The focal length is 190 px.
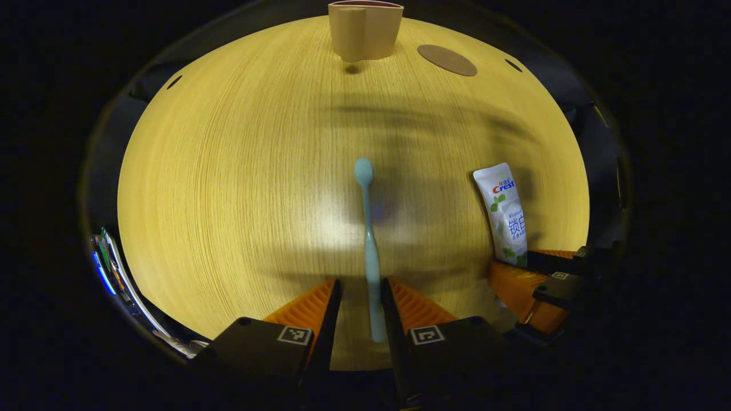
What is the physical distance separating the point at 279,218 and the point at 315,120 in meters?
0.114

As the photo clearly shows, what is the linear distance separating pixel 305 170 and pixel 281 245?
0.275 feet

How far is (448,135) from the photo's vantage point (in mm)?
166

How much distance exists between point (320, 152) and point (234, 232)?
132mm

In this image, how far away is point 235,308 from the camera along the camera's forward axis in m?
0.160

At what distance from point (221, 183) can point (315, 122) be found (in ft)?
0.419

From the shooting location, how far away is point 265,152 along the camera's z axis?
15.6 cm

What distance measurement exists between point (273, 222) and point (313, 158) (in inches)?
3.10

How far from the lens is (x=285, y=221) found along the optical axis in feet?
0.524

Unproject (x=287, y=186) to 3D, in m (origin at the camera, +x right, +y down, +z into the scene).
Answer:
(-0.072, -0.023, 0.159)

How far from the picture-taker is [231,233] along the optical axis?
15.7cm

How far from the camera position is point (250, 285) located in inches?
6.29

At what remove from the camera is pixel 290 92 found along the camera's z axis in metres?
0.152

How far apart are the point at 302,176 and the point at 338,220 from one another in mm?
57

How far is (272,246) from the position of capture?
16.0 centimetres

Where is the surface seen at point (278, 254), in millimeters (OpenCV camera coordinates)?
(-85, 51, 160)

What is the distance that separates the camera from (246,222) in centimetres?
15.8

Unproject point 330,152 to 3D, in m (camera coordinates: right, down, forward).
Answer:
(-0.031, -0.059, 0.160)
